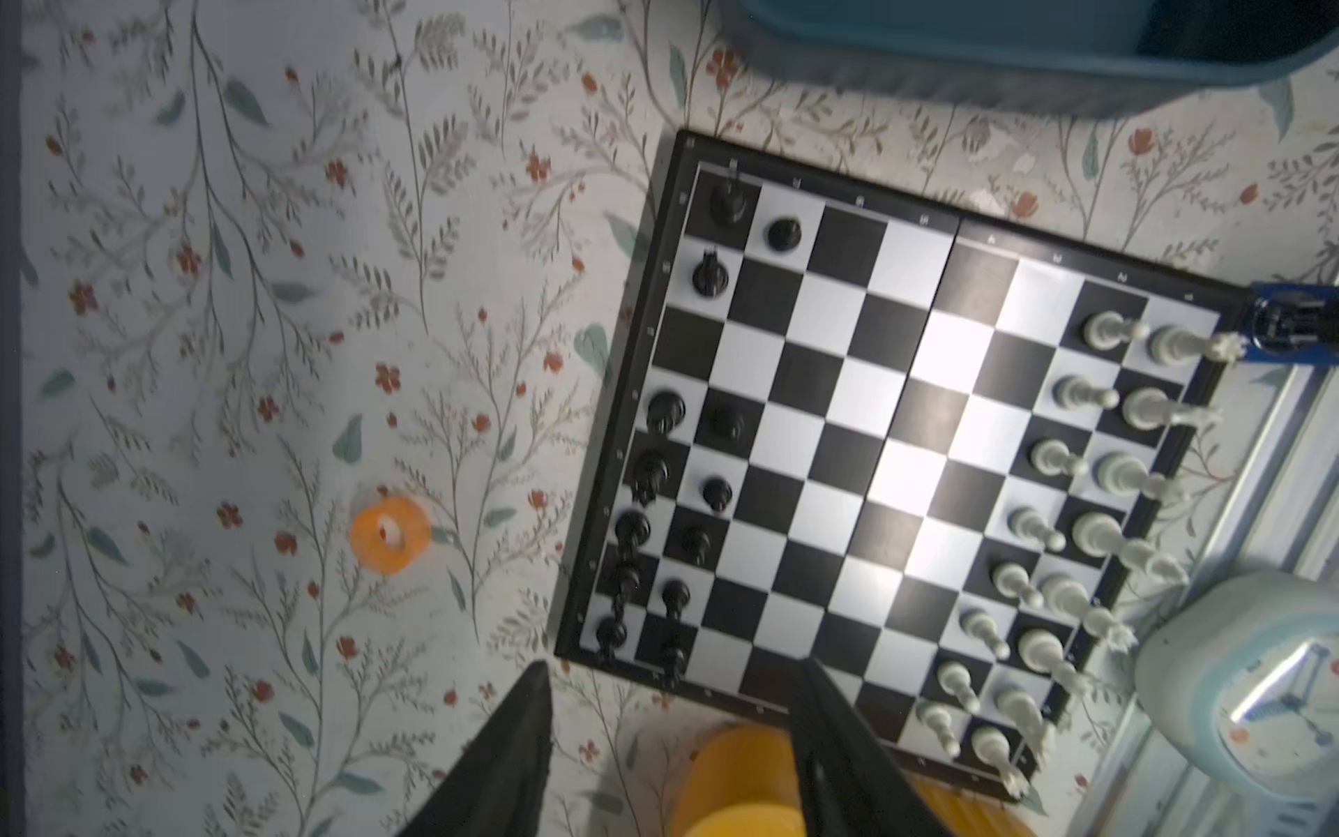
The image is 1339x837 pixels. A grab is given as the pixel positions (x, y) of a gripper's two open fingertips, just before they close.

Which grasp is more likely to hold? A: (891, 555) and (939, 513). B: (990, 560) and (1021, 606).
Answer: B

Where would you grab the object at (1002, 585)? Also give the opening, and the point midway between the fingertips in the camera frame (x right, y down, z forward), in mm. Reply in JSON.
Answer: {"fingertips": [[987, 576], [1037, 585]], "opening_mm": 26, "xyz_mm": [178, 79, 244]}

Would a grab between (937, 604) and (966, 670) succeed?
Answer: No

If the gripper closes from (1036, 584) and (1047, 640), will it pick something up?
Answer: No

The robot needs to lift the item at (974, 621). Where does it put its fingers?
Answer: [[980, 651], [983, 603]]

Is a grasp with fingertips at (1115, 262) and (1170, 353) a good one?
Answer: No

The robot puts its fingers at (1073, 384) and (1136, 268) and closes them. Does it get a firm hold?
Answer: No

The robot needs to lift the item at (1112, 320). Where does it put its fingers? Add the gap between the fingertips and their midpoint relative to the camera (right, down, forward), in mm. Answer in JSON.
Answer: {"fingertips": [[1073, 345], [1144, 318]], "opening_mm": 32, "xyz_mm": [207, -39, 221]}

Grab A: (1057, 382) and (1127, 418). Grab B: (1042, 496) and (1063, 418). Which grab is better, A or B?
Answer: B

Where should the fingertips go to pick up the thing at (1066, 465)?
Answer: [[1019, 460], [1088, 455]]

